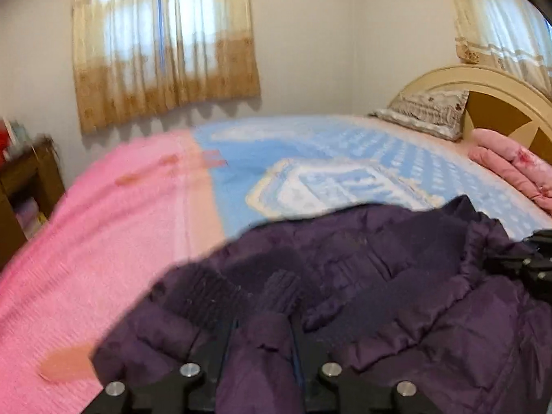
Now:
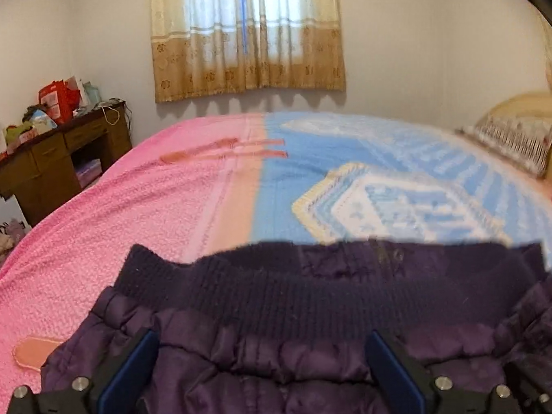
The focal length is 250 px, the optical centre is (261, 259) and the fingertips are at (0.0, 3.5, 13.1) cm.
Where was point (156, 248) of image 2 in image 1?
[149, 250]
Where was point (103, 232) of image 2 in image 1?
[93, 248]
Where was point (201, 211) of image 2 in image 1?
[173, 216]
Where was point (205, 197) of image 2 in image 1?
[172, 205]
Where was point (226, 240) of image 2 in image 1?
[207, 234]
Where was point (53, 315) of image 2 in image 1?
[72, 324]
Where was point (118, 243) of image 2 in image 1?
[111, 254]
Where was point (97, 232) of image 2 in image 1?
[86, 250]
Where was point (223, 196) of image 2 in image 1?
[186, 202]
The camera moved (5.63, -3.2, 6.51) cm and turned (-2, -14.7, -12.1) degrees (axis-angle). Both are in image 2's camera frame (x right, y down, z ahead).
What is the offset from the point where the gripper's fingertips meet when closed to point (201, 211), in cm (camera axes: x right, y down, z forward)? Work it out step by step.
In image 1: (173, 216)
Lens distortion: small
Without the rotation = (173, 216) rotated by (2, 14.7, 12.1) degrees = (251, 199)
Parallax in x = 251 - 201 = 50 px
Pixels from centre = 251 - 261 = -10 px
Depth = (focal length · move right - pixels from centre · move ahead) / parallax = (250 · 5.63 - (-10) · 6.51) / 50 = (1407.5 - (-65.1)) / 50 = 1472.6 / 50 = 29.5 cm
Right of the camera ≈ -7.4 cm
Down from the camera ≈ -5.9 cm
From the fingertips = (right, down, depth) - fingertips = (-7.4, -5.9, 29.5) - (0.0, 3.5, 13.1) = (-7.4, -9.4, 16.4) cm
Between the fingers? no
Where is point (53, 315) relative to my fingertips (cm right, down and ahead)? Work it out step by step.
In image 1: (72, 324)
Lens distortion: too large to triangulate
Depth ≈ 17.8 cm
Right of the camera ≈ -20.4 cm
Down from the camera ≈ 5.5 cm
From the fingertips = (right, down, depth) - fingertips = (-20.4, 5.5, 17.8) - (0.0, 3.5, 13.1) = (-20.4, 2.0, 4.7) cm
Between the fingers? no
